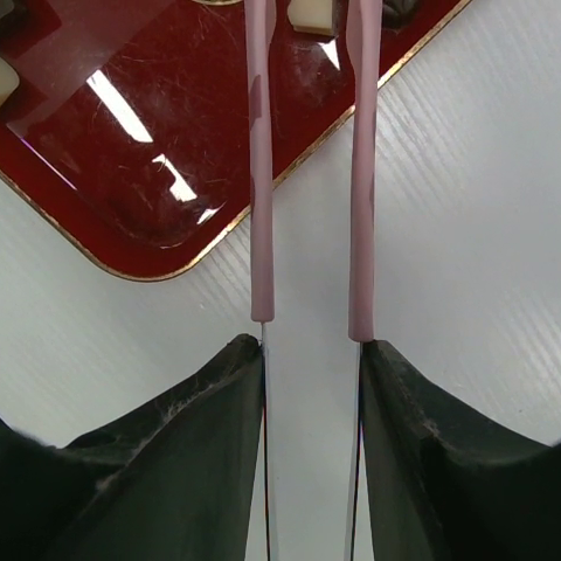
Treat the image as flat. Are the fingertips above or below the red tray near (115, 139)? below
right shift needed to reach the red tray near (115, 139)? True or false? false
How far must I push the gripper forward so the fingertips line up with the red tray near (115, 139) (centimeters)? 8.8
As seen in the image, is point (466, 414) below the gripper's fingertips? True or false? true
